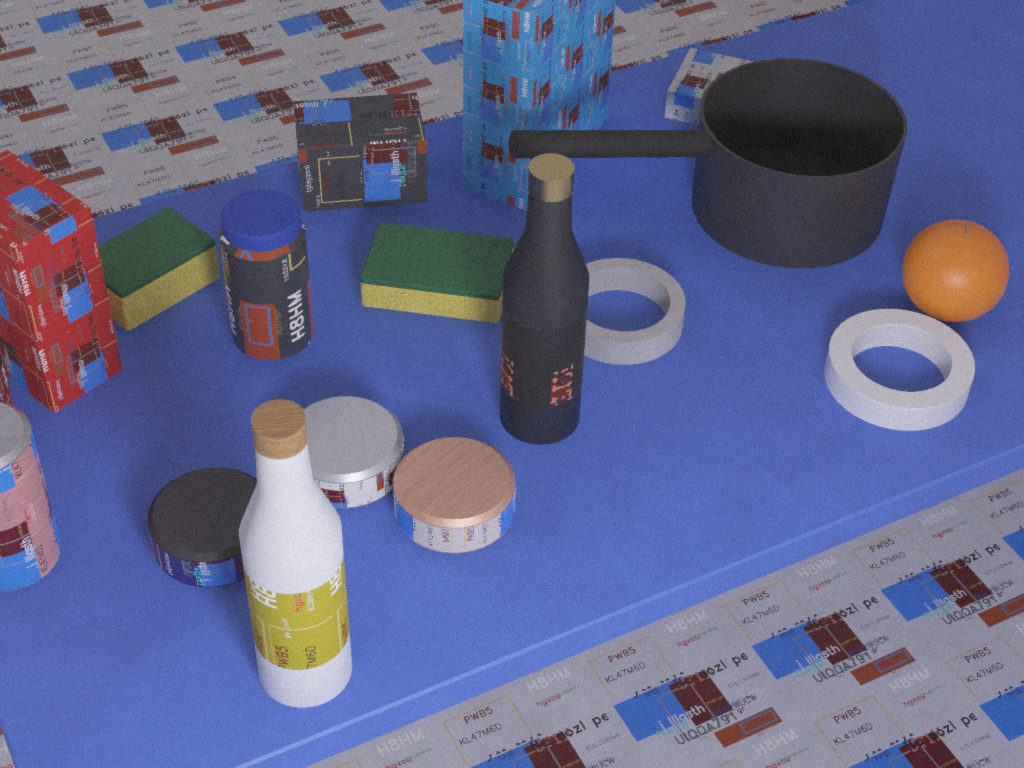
Prompt: Would you say the sponge at (436,272) or the can at (201,526) is farther from the camera?
a) the can
b) the sponge
Response: b

Prompt: Would you say point (431,107) or point (161,537) is farther from the camera?
a) point (161,537)
b) point (431,107)
Response: b

Prompt: Would you say point (322,135) or point (558,179) is farther from the camera?
a) point (558,179)
b) point (322,135)
Response: b

Prompt: Would you say point (20,415) or point (100,321) is farther from the camera?
a) point (100,321)
b) point (20,415)
Response: a

Prompt: How much distance separates the camera from point (19,264)?
a) 75 centimetres
b) 33 centimetres
c) 50 centimetres
d) 113 centimetres
Response: d

Prompt: Could you work out the distance between the sponge at (436,272) and the can at (201,526)?
a) 31 centimetres
b) 45 centimetres
c) 21 centimetres
d) 15 centimetres
Response: a

